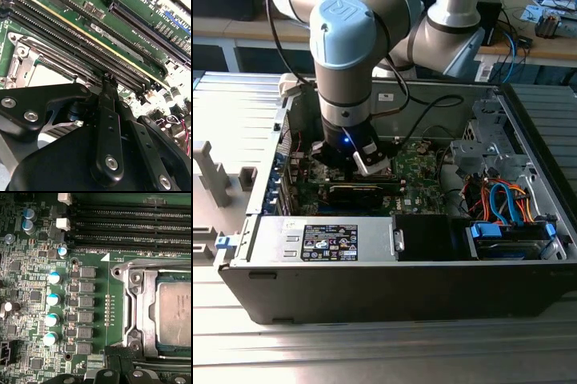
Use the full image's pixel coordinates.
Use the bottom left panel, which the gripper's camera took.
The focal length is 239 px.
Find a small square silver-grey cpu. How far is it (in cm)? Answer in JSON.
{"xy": [187, 315], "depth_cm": 16.1}
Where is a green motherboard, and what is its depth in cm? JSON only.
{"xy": [28, 289], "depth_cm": 17.2}
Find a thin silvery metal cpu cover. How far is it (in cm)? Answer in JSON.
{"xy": [150, 316], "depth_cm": 16.2}
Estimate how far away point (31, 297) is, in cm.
17.0
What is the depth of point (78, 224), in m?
0.180
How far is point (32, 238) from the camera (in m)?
0.179
